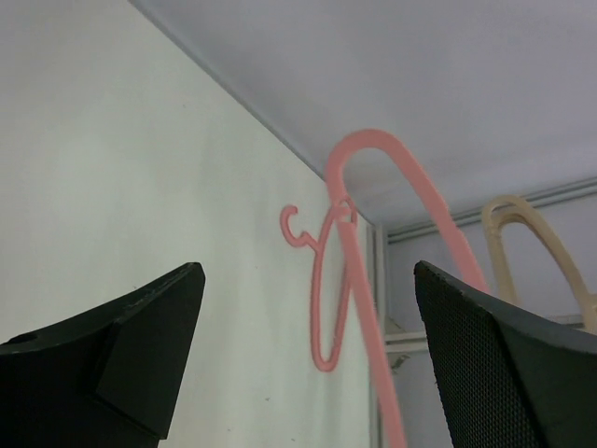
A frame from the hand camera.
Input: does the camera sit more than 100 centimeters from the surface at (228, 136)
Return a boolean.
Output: false
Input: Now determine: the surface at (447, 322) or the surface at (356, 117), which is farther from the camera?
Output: the surface at (356, 117)
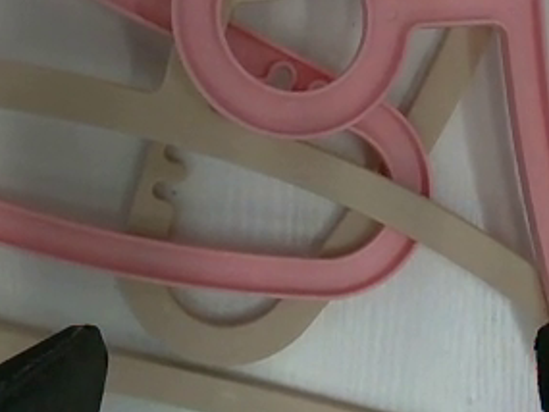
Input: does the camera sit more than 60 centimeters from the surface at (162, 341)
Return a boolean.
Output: false
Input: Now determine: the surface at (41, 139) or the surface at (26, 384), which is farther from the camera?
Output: the surface at (41, 139)
